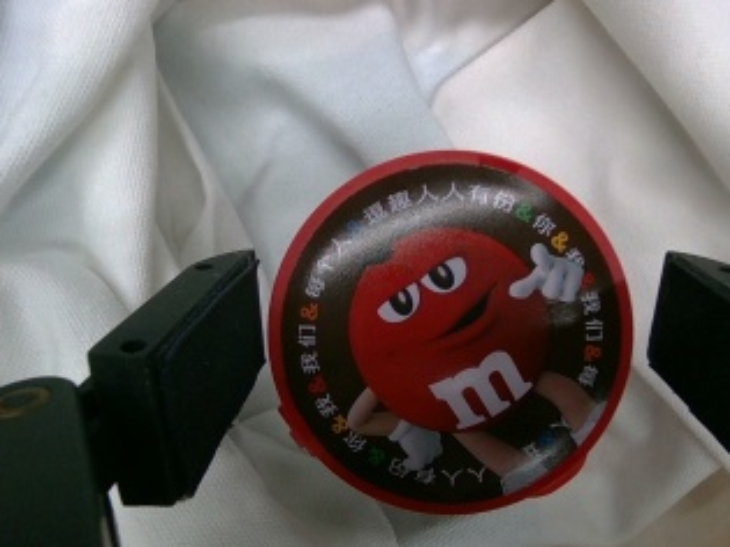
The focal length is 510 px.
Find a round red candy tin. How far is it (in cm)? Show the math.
Position in the image: (450, 358)
Edges: (269, 332), (631, 332)
Span in the image = 631 − 269 = 362 px
Actual span ≈ 6.2 cm
Depth = focal length × actual span / span in the image = 510 × 6.2 / 362 = 8.7 cm
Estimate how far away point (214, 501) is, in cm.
10.3
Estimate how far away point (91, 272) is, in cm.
11.6
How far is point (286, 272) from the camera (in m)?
0.086
